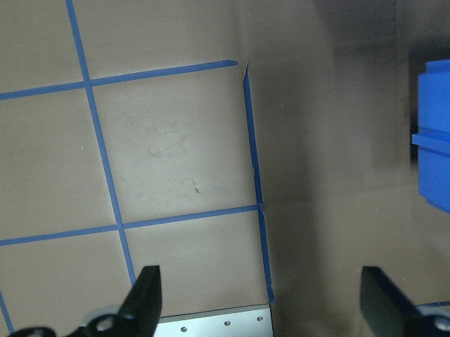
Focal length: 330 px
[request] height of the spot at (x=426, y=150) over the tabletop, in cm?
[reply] 10.1
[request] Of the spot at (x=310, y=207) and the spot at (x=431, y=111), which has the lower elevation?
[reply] spot at (x=310, y=207)
